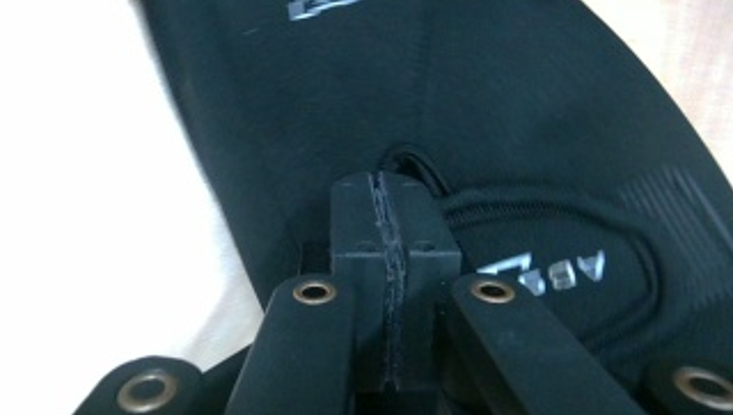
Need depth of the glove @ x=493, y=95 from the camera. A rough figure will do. 12 cm
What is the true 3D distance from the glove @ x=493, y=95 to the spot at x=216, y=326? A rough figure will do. 8 cm
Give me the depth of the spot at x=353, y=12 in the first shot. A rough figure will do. 12 cm
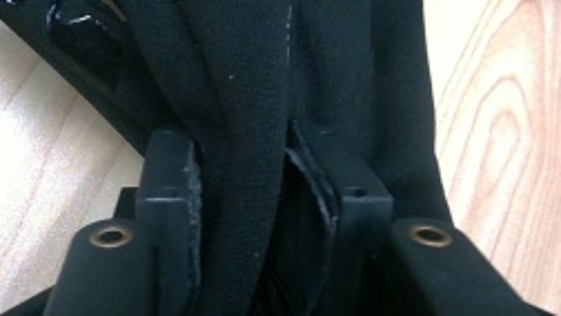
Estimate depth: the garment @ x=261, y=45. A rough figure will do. 9 cm
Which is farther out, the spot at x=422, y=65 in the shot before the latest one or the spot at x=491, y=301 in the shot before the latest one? the spot at x=422, y=65 in the shot before the latest one
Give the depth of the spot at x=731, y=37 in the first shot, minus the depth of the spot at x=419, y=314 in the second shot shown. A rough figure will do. 10 cm
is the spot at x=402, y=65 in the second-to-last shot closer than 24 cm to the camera yes
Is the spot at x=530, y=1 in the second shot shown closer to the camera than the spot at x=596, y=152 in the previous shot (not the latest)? no
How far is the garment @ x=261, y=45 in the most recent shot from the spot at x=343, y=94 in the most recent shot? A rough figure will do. 3 cm
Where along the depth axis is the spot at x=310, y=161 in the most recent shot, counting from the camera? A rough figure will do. 9 cm
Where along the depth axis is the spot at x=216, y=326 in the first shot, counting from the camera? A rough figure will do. 11 cm
